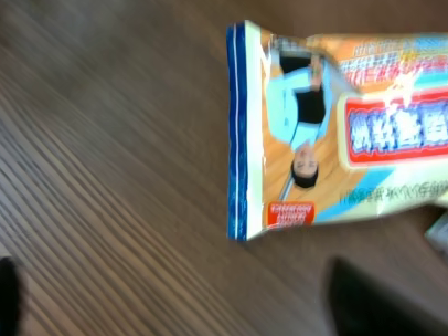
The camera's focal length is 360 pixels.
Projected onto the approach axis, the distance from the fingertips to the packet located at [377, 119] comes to 14.5 cm.
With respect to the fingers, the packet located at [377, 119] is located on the right.
